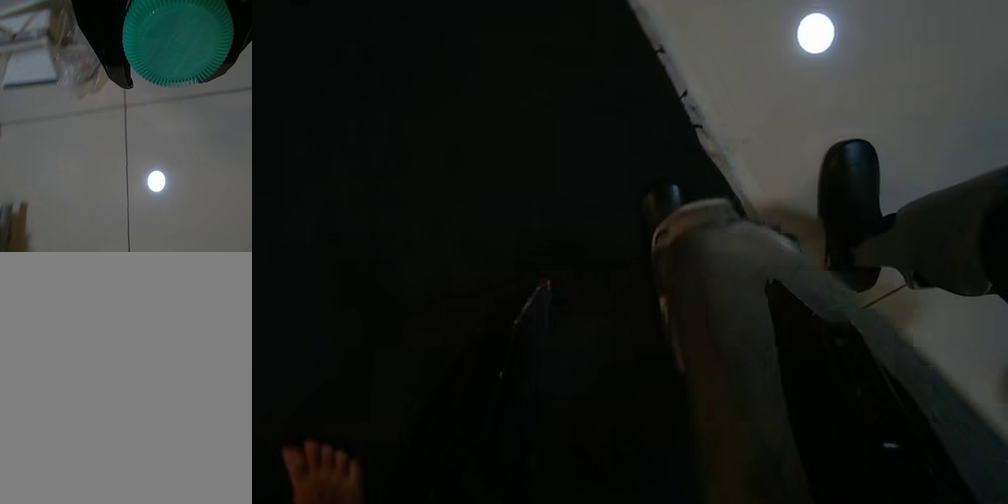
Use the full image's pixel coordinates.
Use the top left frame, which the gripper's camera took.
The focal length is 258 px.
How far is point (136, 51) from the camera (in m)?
0.070
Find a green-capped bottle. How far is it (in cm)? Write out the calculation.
Location: (177, 37)
Edge pixels: (123, 28), (233, 28)
Size in the image = 233 - 123 = 110 px
Physical size ~ 2.9 cm
Depth = focal length * physical size / size in the image = 258 * 2.9 / 110 = 6.8 cm
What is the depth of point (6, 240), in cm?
72.5
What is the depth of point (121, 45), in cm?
7.7
